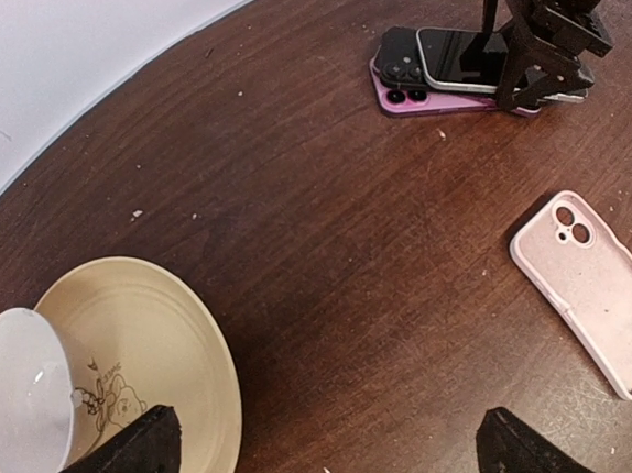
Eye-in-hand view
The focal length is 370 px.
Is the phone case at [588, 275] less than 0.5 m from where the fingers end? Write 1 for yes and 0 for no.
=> 1
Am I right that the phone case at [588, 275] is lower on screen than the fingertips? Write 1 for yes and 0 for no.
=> 0
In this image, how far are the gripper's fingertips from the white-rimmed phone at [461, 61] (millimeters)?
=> 275 mm
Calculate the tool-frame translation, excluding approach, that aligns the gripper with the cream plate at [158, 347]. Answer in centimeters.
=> Left by 11.6 cm, then down by 7.2 cm
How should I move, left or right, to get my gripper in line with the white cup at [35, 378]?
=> Left
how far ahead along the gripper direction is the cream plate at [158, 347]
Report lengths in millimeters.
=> 114 mm
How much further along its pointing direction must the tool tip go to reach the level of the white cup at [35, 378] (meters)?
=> 0.077 m
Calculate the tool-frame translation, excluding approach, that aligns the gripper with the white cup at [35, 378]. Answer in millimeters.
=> Left by 214 mm, then down by 87 mm
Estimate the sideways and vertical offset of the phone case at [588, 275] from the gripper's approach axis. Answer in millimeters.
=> Right by 183 mm, then down by 24 mm
